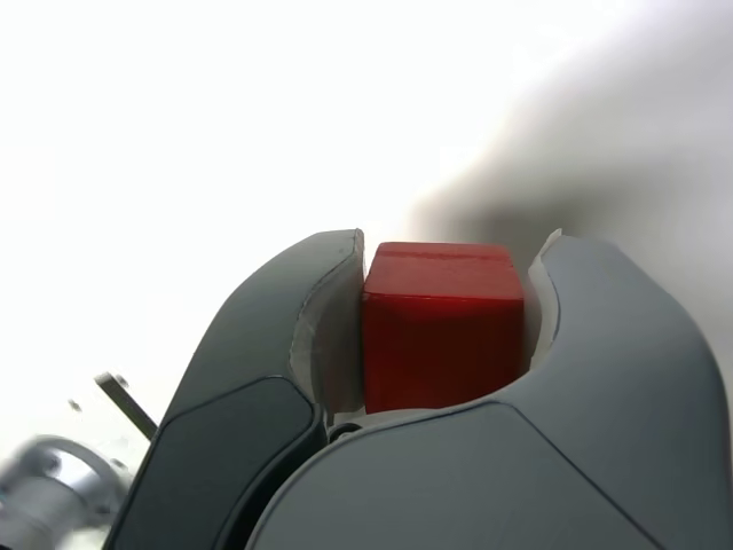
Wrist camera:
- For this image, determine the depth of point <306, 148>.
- 9.4 inches
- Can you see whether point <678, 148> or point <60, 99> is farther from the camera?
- Point <60, 99>
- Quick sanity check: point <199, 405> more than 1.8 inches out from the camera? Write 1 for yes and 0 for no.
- 1
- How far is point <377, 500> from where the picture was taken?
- 2.1 inches
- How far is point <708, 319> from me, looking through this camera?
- 9.2 inches
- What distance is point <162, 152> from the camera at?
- 10.2 inches
